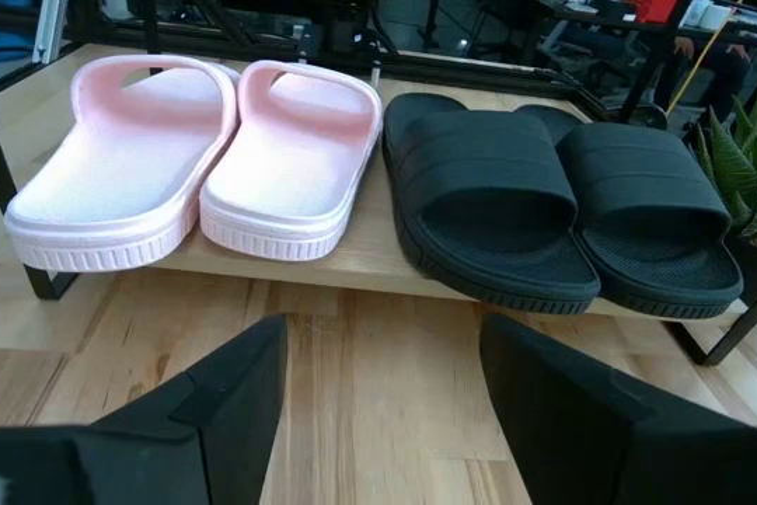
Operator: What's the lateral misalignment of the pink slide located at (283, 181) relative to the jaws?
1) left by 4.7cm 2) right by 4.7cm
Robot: 1) left by 4.7cm
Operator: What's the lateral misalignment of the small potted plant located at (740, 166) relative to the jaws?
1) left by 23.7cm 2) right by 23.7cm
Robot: 2) right by 23.7cm
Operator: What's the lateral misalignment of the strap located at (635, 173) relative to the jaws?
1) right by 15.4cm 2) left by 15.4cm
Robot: 1) right by 15.4cm
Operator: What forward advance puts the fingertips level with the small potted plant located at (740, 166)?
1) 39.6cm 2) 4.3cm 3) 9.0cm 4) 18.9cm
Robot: 4) 18.9cm
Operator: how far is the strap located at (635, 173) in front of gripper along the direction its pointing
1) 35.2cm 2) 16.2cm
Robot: 2) 16.2cm
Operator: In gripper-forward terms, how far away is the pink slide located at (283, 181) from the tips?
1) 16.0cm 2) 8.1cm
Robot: 1) 16.0cm
